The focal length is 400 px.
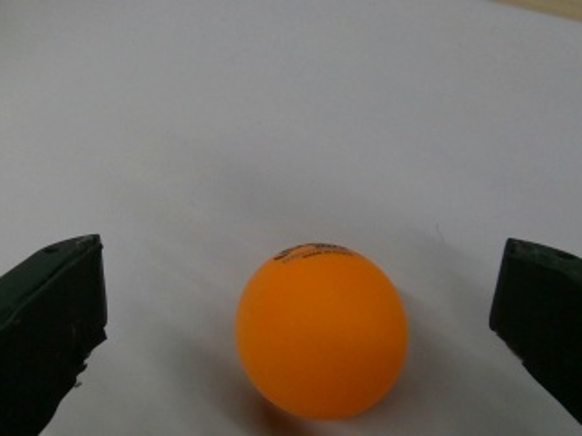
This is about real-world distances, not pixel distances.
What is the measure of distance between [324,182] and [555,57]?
0.132 m

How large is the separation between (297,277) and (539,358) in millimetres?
50

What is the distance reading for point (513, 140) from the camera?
158 mm

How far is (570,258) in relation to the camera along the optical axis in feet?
0.261

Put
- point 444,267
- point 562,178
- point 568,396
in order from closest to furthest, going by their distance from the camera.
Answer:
point 568,396 < point 444,267 < point 562,178

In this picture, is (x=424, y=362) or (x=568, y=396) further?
(x=424, y=362)

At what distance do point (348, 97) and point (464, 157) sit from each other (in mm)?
53

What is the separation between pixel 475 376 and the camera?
0.109 m

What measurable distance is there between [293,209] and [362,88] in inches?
2.83

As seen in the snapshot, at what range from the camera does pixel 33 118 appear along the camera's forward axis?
0.537 ft

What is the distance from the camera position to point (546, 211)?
0.455ft

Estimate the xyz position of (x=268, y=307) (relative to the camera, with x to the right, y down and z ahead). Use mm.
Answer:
(-5, 20, 87)

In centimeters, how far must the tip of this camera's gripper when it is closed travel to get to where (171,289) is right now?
4.0

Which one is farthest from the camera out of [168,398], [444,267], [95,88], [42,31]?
[42,31]

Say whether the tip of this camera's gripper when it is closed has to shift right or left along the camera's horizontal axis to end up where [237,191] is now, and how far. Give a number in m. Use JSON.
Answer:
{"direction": "left", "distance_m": 0.019}

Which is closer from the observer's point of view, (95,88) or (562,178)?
(562,178)

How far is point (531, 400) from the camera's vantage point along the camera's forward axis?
10.7 cm

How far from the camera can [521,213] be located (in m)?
0.139

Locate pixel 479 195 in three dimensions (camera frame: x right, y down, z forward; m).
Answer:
(0.065, -0.008, 0.143)

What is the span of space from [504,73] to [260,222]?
132mm

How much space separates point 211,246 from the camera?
12.9cm

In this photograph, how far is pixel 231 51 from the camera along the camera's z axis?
0.192 m

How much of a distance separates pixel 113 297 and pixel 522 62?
0.198 metres

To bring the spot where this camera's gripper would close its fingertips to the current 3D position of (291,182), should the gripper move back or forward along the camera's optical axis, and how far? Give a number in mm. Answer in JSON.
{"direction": "forward", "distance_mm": 32}

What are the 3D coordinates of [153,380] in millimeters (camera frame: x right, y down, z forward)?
(-38, 44, 105)

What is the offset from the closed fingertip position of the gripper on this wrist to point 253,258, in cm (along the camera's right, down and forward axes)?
(-1.1, 0.7, 1.4)

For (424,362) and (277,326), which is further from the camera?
(424,362)
